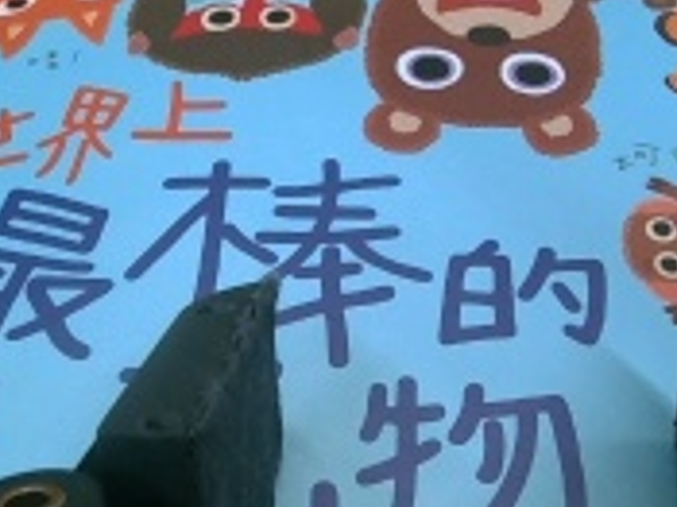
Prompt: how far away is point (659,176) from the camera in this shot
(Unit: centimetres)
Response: 13.2 cm

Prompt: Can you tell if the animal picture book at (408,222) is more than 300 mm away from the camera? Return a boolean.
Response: False

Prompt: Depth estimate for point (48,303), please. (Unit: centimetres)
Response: 12.5 cm

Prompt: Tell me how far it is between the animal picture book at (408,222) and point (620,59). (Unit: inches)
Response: 2.1 in

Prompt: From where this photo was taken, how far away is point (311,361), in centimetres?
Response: 11.6 cm

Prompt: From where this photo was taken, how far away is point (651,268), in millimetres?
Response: 121 mm

